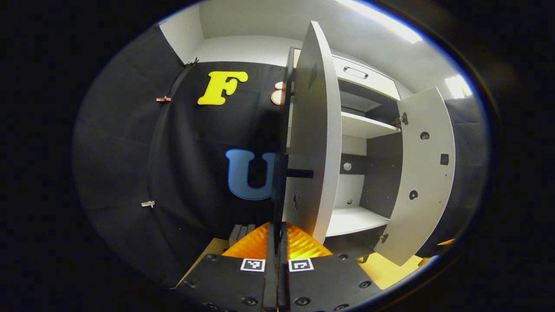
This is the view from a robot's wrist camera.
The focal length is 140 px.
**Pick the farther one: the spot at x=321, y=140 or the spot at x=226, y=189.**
the spot at x=226, y=189

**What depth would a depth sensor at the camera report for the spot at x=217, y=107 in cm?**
about 66.8 cm

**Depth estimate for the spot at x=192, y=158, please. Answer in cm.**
about 61.3 cm

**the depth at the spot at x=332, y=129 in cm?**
about 11.8 cm

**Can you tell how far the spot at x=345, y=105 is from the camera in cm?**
about 60.0 cm

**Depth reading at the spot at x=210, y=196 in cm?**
about 65.2 cm

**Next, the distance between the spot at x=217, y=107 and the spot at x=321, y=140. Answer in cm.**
about 71.8 cm

